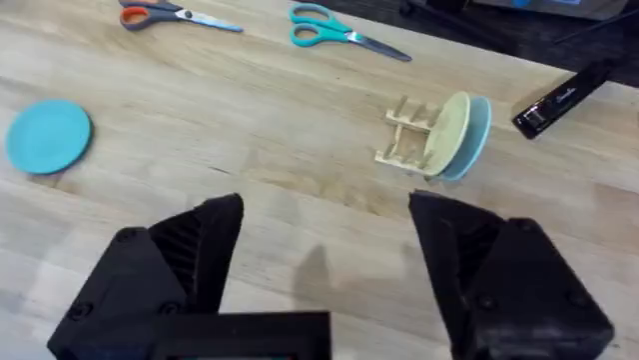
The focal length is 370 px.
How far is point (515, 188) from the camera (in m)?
0.521
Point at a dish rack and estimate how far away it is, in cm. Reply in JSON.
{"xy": [405, 140], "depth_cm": 53.9}
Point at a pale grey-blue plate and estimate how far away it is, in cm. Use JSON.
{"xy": [479, 135], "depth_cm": 42.7}
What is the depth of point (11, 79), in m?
0.555
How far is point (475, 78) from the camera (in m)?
0.576
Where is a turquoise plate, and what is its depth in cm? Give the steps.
Pixel: (47, 135)
Edge pixels: (6, 138), (92, 138)
Apparent span = 92 − 6 = 86 px
Real span ≈ 12.1 cm
Depth = focal length × real span ÷ apparent span = 370 × 12.1 ÷ 86 = 52.1 cm
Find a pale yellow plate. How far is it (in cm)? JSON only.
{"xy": [448, 130], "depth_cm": 46.0}
